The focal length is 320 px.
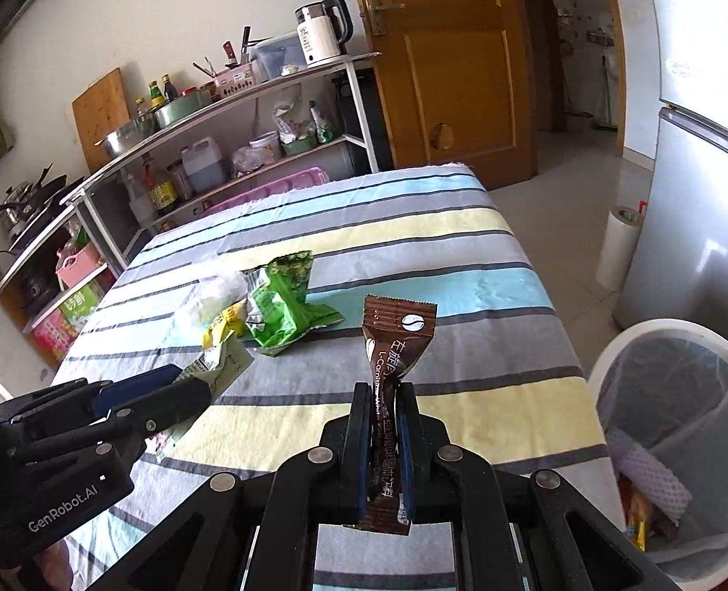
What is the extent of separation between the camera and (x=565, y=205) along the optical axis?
1220 millimetres

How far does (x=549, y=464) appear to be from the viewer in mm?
117

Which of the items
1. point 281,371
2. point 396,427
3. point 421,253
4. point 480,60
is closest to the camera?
point 396,427

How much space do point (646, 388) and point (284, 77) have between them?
112.1 cm

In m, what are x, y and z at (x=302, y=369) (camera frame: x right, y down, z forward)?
(-0.041, 0.049, 0.202)

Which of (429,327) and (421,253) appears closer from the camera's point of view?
(429,327)

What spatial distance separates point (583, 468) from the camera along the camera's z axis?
10.9 centimetres

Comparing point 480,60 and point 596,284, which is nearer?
point 596,284

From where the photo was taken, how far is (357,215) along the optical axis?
35.0cm

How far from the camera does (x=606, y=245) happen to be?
75.4 cm

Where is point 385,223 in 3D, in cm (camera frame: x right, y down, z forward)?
(2.2, -7.4, 32.0)

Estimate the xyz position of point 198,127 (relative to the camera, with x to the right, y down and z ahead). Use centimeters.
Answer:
(-72.5, -74.2, 110.2)

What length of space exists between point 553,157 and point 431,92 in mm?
1176

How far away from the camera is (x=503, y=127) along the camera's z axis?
1238 mm

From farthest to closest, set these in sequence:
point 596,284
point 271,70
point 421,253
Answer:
1. point 271,70
2. point 596,284
3. point 421,253

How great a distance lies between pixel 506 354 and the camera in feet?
0.566

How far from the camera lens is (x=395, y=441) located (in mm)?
96

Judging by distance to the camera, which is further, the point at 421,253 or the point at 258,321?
the point at 421,253

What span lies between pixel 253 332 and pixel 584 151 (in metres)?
2.556

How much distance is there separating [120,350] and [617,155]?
287.0 cm

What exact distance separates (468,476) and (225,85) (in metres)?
1.264

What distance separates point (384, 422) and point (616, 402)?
301 millimetres

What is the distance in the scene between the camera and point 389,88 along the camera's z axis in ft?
3.327
